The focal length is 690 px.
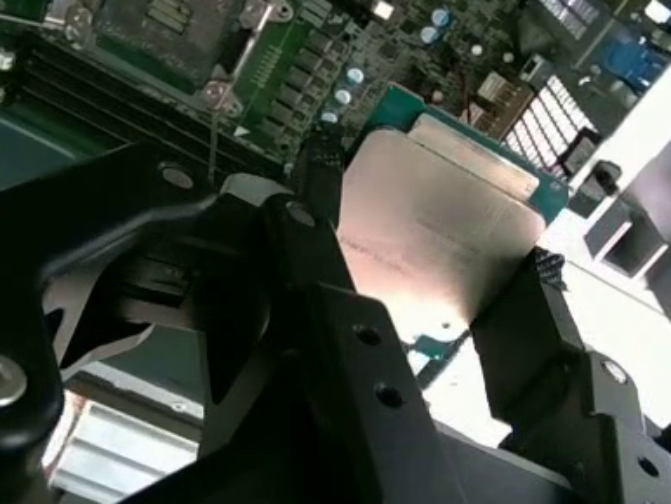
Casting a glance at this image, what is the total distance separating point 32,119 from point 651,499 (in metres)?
0.360

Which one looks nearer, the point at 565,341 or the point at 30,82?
the point at 565,341

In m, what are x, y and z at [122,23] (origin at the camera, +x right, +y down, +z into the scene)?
(-0.102, -0.110, 0.340)

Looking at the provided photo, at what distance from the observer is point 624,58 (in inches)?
8.86

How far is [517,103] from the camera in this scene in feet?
1.061

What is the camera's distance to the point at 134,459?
0.526m

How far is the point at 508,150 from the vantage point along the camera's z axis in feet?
0.448

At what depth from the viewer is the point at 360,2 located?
1.079 feet

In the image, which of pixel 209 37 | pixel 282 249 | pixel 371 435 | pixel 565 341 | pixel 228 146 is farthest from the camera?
pixel 228 146

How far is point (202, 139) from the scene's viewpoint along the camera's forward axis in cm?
37.2

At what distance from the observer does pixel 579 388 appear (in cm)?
10.9

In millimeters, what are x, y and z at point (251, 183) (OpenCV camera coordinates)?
(-15, -12, 125)

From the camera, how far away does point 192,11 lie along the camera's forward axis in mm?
336

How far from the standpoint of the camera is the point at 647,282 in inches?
16.47

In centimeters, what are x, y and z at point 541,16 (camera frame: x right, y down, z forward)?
(8.9, -10.2, 29.6)

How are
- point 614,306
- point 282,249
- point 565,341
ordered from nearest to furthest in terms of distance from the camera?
point 282,249, point 565,341, point 614,306

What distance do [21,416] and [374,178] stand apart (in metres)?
0.089

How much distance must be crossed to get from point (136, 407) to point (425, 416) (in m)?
0.215

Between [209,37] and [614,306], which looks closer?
[209,37]

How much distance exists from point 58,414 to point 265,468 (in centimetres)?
2.1

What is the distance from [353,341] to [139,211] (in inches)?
1.40

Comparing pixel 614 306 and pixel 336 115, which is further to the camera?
pixel 614 306
